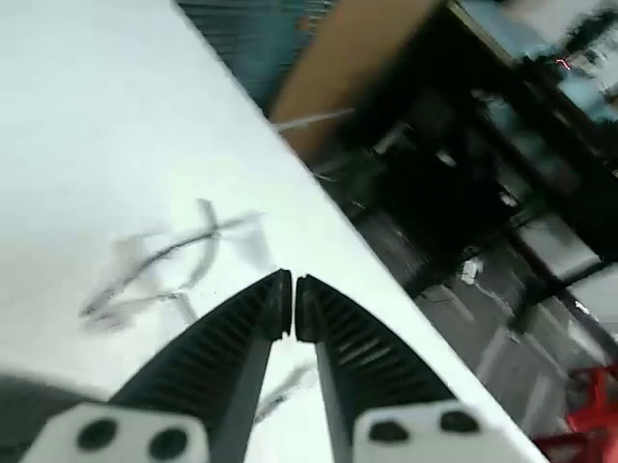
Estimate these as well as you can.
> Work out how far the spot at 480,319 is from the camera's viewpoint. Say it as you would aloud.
one thousand seven hundred ninety-five millimetres
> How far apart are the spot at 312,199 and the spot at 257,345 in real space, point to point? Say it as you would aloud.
four hundred twenty-three millimetres
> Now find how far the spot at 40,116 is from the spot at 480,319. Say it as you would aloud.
one thousand seven hundred fifty-seven millimetres
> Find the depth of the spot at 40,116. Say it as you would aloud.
four hundred ten millimetres
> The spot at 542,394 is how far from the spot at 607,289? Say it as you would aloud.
seven hundred forty-one millimetres
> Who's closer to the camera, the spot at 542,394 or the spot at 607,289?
the spot at 542,394
